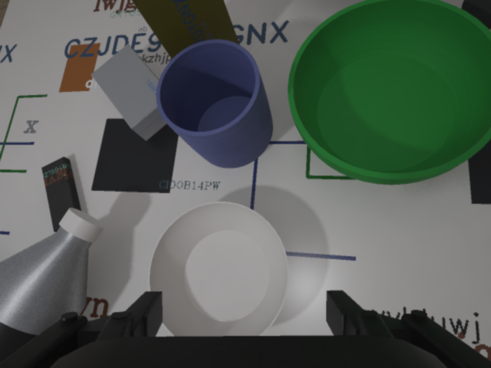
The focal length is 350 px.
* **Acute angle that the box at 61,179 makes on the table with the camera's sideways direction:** 68 deg
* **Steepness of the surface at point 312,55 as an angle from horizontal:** 79 deg
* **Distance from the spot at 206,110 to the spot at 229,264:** 135 millimetres
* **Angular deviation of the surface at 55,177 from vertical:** 90 deg
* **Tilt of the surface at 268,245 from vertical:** 38 deg
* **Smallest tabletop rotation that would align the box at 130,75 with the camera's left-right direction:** 52 deg
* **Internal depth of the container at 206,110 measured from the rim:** 68 millimetres
